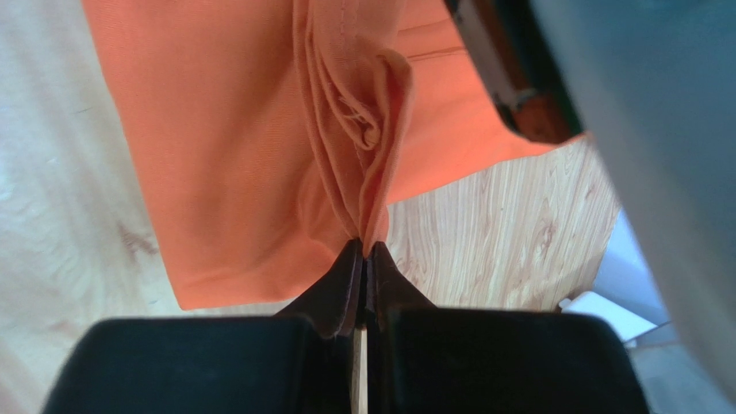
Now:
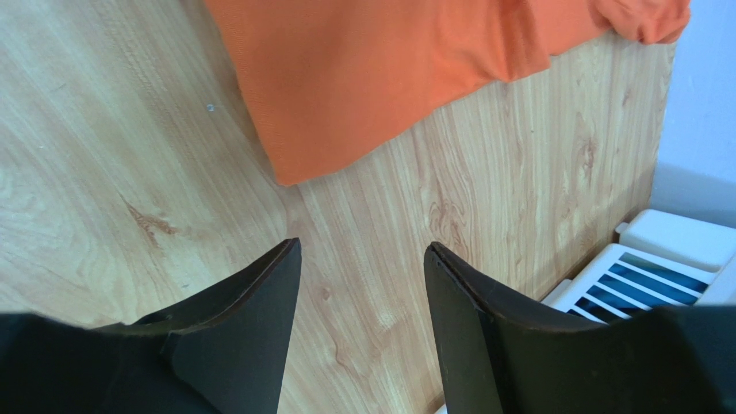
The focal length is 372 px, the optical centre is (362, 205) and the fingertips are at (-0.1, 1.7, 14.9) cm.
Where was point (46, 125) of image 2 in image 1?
[61, 141]
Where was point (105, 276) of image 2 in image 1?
[78, 284]
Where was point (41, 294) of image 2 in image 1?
[11, 292]
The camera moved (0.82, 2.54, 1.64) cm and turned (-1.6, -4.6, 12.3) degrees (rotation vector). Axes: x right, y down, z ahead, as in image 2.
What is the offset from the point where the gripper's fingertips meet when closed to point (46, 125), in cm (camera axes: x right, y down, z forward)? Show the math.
Same point in image 1: (61, 141)
Lens distortion: small
With the camera's turn undone = (61, 141) rotated by (1.6, 4.6, -12.3) degrees = (99, 193)
Shift in y = 193 - 125 = 68 px
Pixels from centre = 193 - 205 = -12 px
Depth = (focal length · move down - pixels from centre · move ahead) / shift = (372 · 2.54 - (-12) · 1.64) / 68 = (944.88 - (-19.68)) / 68 = 964.56 / 68 = 14.2 cm
Right of the camera = (x - centre x) · depth / focal length = (46 - 362) · 14.2 / 372 = -12.1 cm
Down from the camera = (y - centre y) · depth / focal length = (125 - 205) · 14.2 / 372 = -3.1 cm
From the fingertips = (right, down, depth) - fingertips = (-12.1, -3.1, 14.2) - (-0.1, 1.7, 14.9) = (-12.0, -4.8, -0.7) cm
Between the fingers? no
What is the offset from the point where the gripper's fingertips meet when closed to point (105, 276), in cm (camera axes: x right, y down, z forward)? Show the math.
Same point in image 1: (78, 284)
Lens distortion: small
With the camera's turn undone = (78, 284) rotated by (1.6, 4.6, -12.3) degrees = (145, 321)
Shift in y = 321 - 276 = 45 px
Pixels from centre = 321 - 205 = 116 px
Depth = (focal length · move down - pixels from centre · move ahead) / shift = (372 · 2.54 - 116 · 1.64) / 45 = (944.88 - 190.24) / 45 = 754.64 / 45 = 16.8 cm
Right of the camera ≈ -11.8 cm
Down from the camera ≈ 3.3 cm
From the fingertips = (right, down, depth) - fingertips = (-11.8, 3.3, 16.8) - (-0.1, 1.7, 14.9) = (-11.7, 1.6, 1.9) cm
Between the fingers? no
